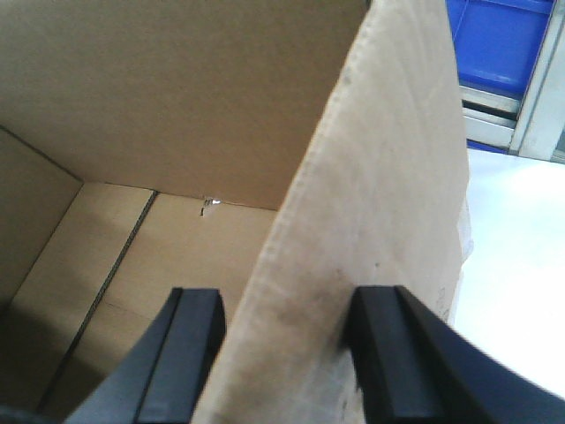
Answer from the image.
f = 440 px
Q1. Depth reading at the pale ledge near (490, 106)?
[A] 141.7 centimeters
[B] 75.2 centimeters
A1. B

Q2. I need to know if the blue plastic bin near (499, 40) is closer than 100 centimeters to the camera.
[A] No
[B] Yes
A2. B

Q3. how much behind the spot at pixel (292, 324) is the spot at pixel (3, 343)
[A] 121.1 centimeters
[B] 30.0 centimeters
[C] 76.1 centimeters
[D] 47.8 centimeters
A3. B

